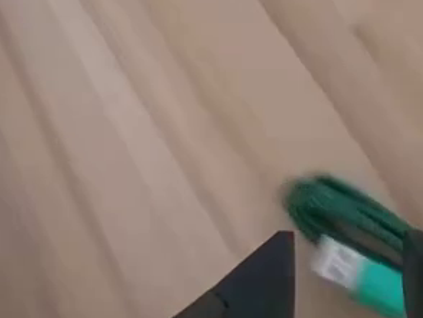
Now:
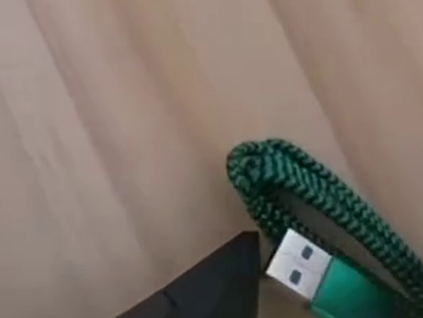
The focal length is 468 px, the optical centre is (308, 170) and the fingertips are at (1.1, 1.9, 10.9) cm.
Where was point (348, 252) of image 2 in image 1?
[379, 251]
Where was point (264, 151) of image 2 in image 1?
[311, 185]
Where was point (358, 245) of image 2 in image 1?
[386, 246]
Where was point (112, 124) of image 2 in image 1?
[202, 169]
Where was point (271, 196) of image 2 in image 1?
[318, 216]
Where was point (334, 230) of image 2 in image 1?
[366, 236]
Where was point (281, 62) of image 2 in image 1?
[319, 110]
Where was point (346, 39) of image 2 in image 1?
[369, 85]
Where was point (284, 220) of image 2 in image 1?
[323, 230]
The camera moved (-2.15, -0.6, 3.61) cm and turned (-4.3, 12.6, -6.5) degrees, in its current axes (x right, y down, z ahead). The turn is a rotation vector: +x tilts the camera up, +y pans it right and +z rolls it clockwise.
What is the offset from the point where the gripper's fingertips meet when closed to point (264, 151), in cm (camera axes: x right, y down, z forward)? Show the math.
In image 1: (311, 185)
Lens distortion: small
Without the rotation = (311, 185) rotated by (4.3, -12.6, 6.5) degrees = (207, 144)
Disparity in x = 207 - 264 = -57 px
Pixels from centre = 207 - 308 = -101 px
Depth = (focal length * move right - pixels from centre * move ahead) / disparity = (468 * (-2.15) - (-101) * 3.61) / (-57) = (-1006.2 - (-364.61)) / (-57) = -641.59 / (-57) = 11.3 cm
Right of the camera = (x - centre x) * depth / focal length = (264 - 308) * 11.3 / 468 = -1.1 cm
Down from the camera = (y - centre y) * depth / focal length = (151 - 170) * 11.3 / 468 = -0.5 cm
From the fingertips = (right, down, depth) - fingertips = (-1.1, -0.5, 11.3) - (1.1, 1.9, 10.9) = (-2.2, -2.4, 0.4) cm
Is that point where the fingertips would close? no
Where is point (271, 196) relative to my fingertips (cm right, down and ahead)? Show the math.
In image 1: (318, 216)
Lens distortion: small
Without the rotation = (318, 216) rotated by (4.3, -12.6, 6.5) degrees = (211, 176)
Disparity in x = 211 - 271 = -60 px
Pixels from centre = 211 - 308 = -97 px
Depth = (focal length * move right - pixels from centre * move ahead) / disparity = (468 * (-2.15) - (-97) * 3.61) / (-60) = (-1006.2 - (-350.17)) / (-60) = -656.03 / (-60) = 10.9 cm
Right of the camera = (x - centre x) * depth / focal length = (271 - 308) * 10.9 / 468 = -0.9 cm
Down from the camera = (y - centre y) * depth / focal length = (196 - 170) * 10.9 / 468 = 0.6 cm
From the fingertips = (right, down, depth) - fingertips = (-0.9, 0.6, 10.9) - (1.1, 1.9, 10.9) = (-2.0, -1.3, 0.0) cm
Is that point where the fingertips would close? maybe
